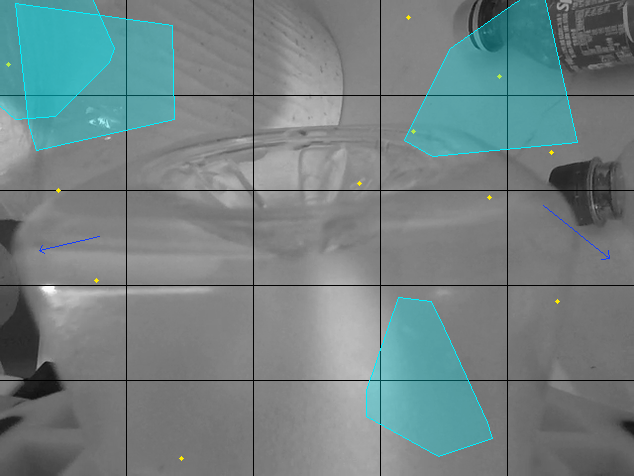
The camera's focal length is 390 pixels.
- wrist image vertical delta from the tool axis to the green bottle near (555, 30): 0.078 meters up
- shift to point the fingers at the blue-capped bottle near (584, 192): 0.117 meters to the right / 0.014 meters up
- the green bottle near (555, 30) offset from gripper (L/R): 0.108 meters to the right
